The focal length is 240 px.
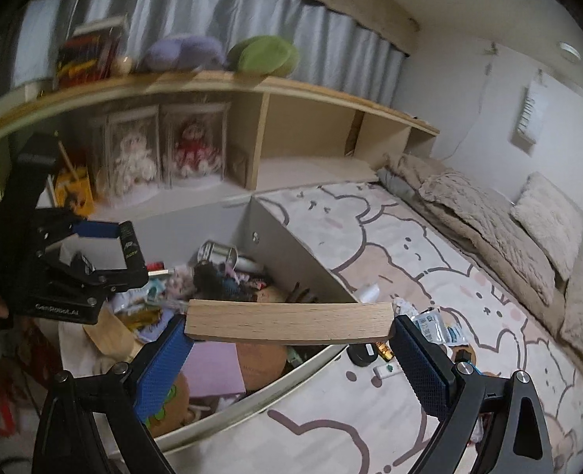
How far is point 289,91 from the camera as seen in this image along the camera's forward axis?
0.48 meters

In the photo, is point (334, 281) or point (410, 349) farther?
point (334, 281)

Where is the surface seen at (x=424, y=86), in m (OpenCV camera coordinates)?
(0.725, -0.842, 0.994)

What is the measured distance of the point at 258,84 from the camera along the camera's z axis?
433mm

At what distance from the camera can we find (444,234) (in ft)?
2.36

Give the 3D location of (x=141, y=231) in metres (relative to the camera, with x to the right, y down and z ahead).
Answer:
(-0.211, -0.011, 0.294)

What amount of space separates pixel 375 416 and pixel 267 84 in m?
0.63

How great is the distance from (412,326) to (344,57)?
1.12 meters

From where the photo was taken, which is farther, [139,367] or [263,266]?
[263,266]

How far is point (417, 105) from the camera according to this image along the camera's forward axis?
1073 millimetres

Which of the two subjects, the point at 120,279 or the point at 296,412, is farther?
the point at 296,412

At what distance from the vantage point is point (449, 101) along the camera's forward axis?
36.18 inches

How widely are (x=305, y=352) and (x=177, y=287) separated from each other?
0.20m

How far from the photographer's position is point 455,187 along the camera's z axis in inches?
28.02

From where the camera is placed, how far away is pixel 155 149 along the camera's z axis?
47.8 centimetres

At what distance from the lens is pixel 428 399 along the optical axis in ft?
0.21

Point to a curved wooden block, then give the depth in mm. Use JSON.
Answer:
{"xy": [288, 321], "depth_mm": 102}

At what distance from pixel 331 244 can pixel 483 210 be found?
1.967 feet
